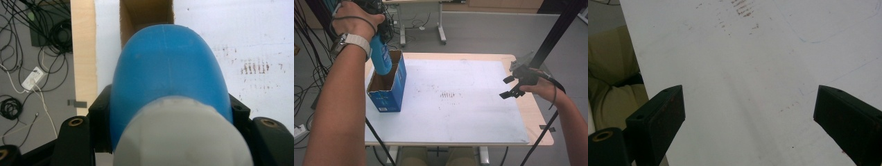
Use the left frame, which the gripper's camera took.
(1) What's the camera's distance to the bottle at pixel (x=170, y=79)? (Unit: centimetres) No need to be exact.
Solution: 8 cm
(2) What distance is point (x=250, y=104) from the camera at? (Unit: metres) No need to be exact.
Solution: 0.41 m
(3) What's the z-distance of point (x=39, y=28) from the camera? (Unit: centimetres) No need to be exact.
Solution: 109 cm
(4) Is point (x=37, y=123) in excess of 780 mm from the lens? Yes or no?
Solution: Yes
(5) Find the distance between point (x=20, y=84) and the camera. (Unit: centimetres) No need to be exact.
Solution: 119 cm
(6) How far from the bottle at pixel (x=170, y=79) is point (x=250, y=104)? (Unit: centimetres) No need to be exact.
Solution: 44 cm
